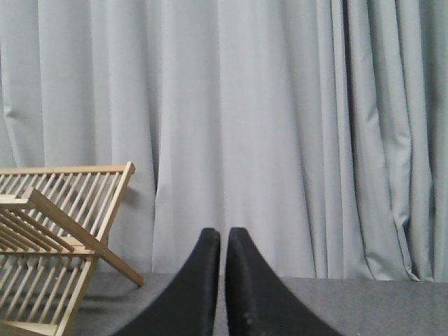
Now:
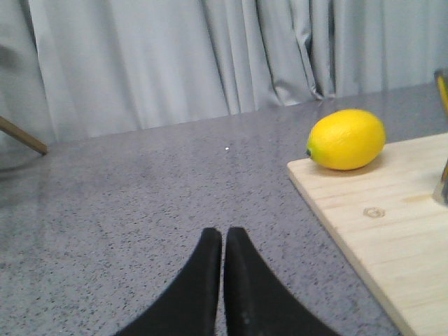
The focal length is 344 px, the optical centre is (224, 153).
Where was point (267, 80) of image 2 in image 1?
[359, 251]
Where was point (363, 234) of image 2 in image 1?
out of view
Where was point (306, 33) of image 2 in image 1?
[405, 215]
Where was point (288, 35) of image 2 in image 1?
[385, 214]
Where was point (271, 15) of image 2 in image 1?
[369, 193]
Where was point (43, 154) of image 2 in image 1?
[138, 286]
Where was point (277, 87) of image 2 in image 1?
[369, 258]
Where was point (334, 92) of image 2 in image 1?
[432, 276]
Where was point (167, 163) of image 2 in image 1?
out of view
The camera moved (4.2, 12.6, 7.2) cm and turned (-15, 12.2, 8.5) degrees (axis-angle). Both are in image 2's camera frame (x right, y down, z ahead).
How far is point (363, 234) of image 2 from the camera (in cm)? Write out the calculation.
Same point in image 1: out of view, so can't triangulate
Depth ≈ 28.0 cm
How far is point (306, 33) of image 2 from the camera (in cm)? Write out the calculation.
Same point in image 1: (405, 215)
Lens distortion: small
With the camera's turn undone = (405, 215) rotated by (15, -12.2, -8.5) degrees = (319, 103)
Disparity in y = 103 - 33 = 70 px
Pixels from centre = 103 - 153 = -50 px
Depth = (focal length * move down - pixels from centre * move ahead) / disparity = (344 * 12.6 - (-50) * 7.2) / 70 = (4334.4 - (-360)) / 70 = 4694.4 / 70 = 67.1 cm
